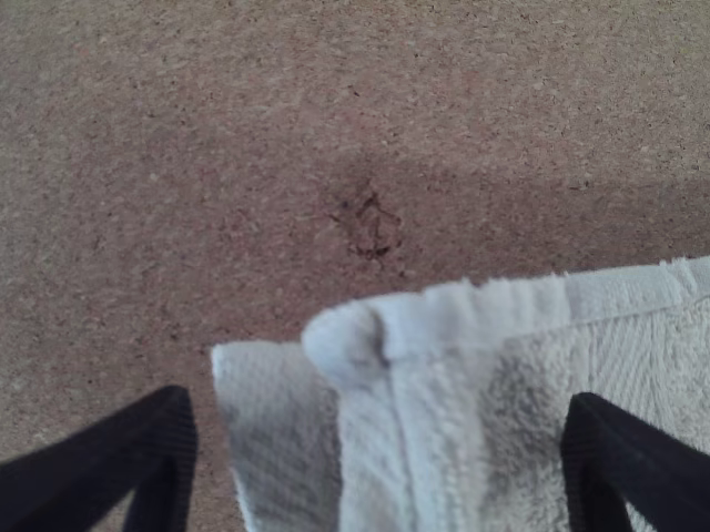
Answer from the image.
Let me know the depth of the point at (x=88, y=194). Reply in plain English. That's 124 mm.
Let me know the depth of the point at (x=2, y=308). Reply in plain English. That's 121 mm.
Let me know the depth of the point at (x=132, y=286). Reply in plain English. That's 126 mm.
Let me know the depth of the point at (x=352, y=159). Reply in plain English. That's 132 mm.
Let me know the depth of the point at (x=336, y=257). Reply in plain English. That's 132 mm.
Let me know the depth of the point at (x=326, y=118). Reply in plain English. That's 132 mm.
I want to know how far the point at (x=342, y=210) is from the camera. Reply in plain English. I'd estimate 133 mm.
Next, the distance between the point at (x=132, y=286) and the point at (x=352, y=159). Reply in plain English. I'd say 57 mm.
